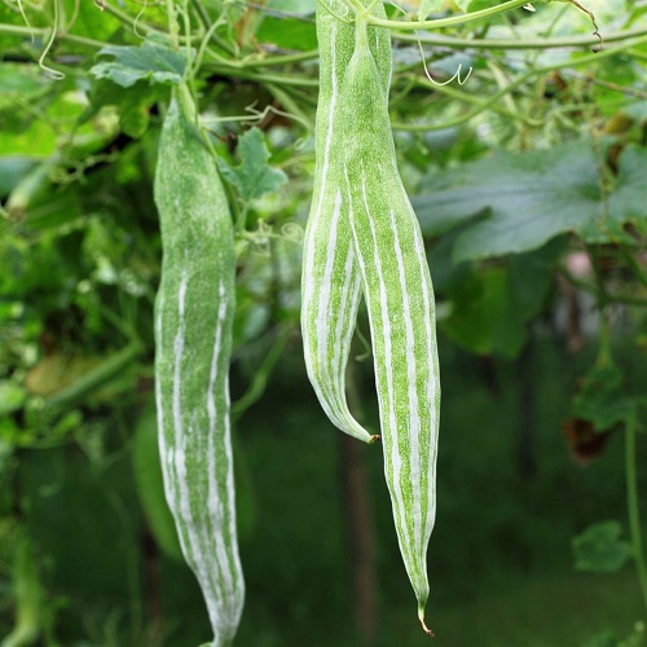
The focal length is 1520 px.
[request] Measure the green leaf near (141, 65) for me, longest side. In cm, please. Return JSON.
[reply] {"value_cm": 7.0}
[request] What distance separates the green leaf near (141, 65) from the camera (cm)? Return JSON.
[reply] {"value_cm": 113.3}
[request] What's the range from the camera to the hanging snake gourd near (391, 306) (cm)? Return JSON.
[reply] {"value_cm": 87.5}
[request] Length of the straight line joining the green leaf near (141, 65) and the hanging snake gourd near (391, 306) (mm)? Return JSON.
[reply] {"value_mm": 361}
